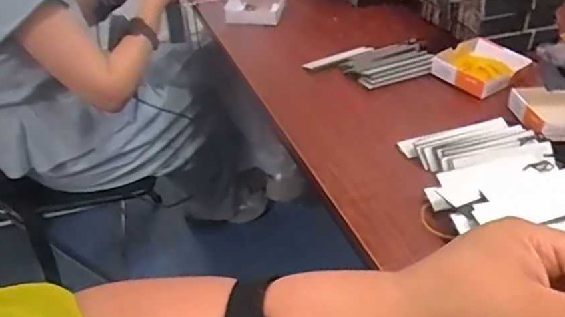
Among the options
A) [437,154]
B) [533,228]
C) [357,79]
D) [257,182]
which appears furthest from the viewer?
[257,182]

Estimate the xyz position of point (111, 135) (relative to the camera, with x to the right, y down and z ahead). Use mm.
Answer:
(-321, -43, 977)

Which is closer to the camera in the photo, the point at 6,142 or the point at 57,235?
the point at 6,142

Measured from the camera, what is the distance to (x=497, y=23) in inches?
34.78

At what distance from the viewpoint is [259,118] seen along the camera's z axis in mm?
1229

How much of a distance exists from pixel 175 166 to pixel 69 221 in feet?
0.795

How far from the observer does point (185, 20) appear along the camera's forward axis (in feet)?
3.555

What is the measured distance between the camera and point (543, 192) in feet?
1.920

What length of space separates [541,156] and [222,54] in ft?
2.628

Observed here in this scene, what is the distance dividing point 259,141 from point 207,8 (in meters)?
0.353

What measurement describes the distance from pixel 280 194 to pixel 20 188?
0.703 m

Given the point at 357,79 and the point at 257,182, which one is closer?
the point at 357,79

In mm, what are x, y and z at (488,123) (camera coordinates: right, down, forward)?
(270, -46, 712)

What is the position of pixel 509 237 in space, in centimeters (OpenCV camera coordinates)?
(11.8, 4.1, 28.6)

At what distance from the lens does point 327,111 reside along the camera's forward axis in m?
0.749

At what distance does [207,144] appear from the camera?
46.71 inches

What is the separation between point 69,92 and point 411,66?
57.0cm

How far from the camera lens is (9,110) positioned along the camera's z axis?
85.6cm

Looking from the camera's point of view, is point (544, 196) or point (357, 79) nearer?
point (544, 196)

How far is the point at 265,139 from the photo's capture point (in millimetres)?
1302

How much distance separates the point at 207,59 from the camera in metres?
1.242

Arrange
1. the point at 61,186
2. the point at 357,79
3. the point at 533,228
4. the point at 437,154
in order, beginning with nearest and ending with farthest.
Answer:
the point at 533,228, the point at 437,154, the point at 357,79, the point at 61,186

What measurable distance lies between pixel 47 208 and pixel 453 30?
81.7 centimetres
